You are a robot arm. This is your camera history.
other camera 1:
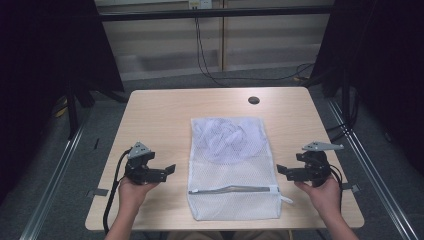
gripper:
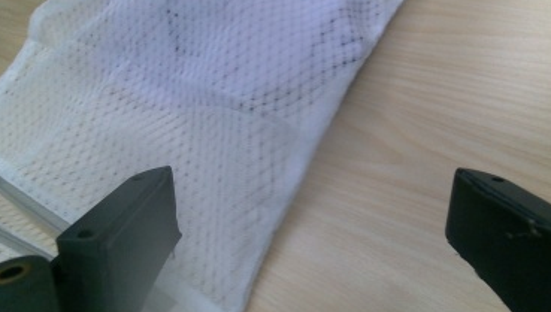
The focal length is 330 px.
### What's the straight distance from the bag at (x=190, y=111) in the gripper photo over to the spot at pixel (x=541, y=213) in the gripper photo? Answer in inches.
6.9 inches

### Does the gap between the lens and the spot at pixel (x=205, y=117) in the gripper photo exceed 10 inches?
nope

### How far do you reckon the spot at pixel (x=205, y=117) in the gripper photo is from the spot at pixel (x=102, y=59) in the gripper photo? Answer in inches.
4.8 inches

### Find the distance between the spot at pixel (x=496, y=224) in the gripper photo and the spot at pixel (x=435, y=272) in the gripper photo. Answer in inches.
3.4 inches

